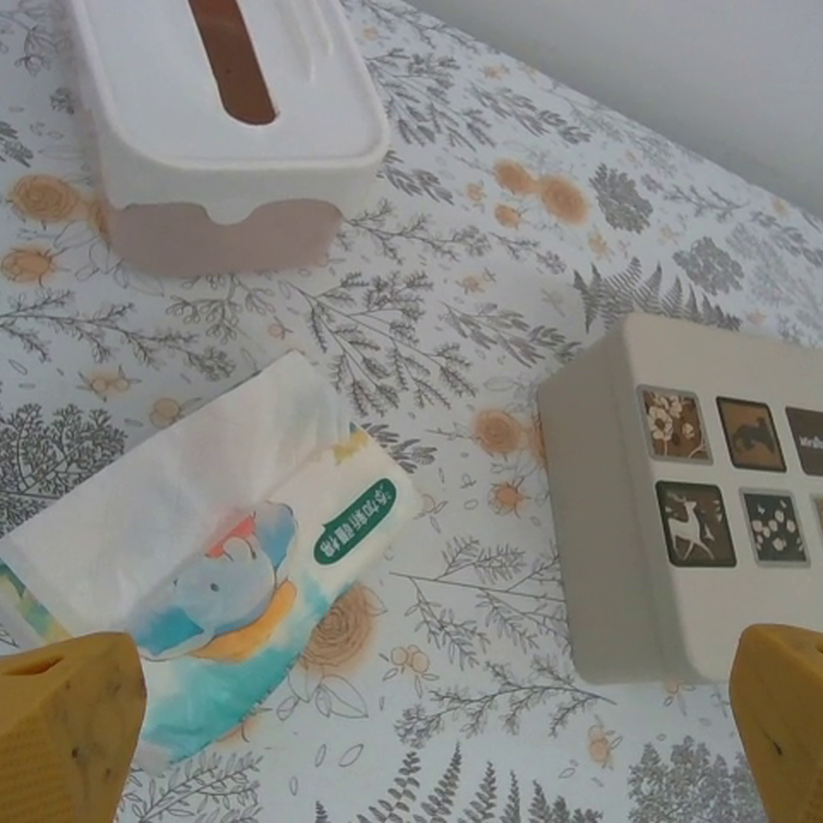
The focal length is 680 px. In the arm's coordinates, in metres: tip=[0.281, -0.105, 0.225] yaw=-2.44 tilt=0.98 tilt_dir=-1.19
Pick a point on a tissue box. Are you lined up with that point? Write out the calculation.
Tissue box: pixel (234, 115)
Spot straight below the gripper: (228, 718)
Gap right in the image ≈ -0.034 m
Gap up in the image ≈ 0.237 m
Image right, in the arm's axes = (cos(yaw), sin(yaw)) = (cos(-2.44), sin(-2.44)) = (-0.764, -0.645)
Image up, in the arm's axes = (-sin(yaw), cos(yaw)) = (0.645, -0.764)
Move = gap right · image right + gap up · image up = -0.034 · (-0.764, -0.645) + 0.237 · (0.645, -0.764) = (0.179, -0.159) m
New position = tip + move = (0.281, -0.105) + (0.179, -0.159) = (0.460, -0.264) m
Distance to move = √(0.179² + (-0.159)²) = 0.239 m
Lined up (within 0.02 m)? 0.239 ≥ 0.02, so no
